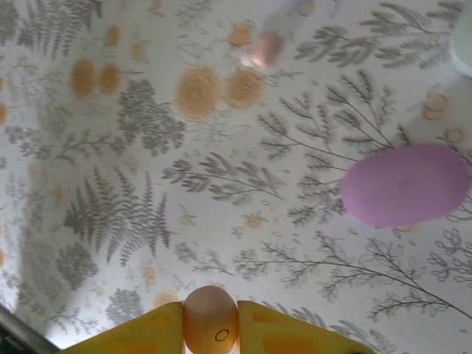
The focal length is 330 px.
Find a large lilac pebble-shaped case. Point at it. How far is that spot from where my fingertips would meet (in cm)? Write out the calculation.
Where the fingertips would meet: pixel (210, 319), depth ≈ 9.3 cm
Large lilac pebble-shaped case: pixel (411, 184), depth ≈ 17.3 cm
Forward = object depth - fingertip depth = 17.3 - 9.3 = 8.0 cm
Right of the fingertips ≈ 10.8 cm
Down from the fingertips ≈ -4.1 cm
Straight-line distance = √(forward² + right² + down²) = √(8.0² + 10.8² + (-4.1)²) = 14.1 cm
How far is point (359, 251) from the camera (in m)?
0.205
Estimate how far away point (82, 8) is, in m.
0.330
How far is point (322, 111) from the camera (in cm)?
21.1
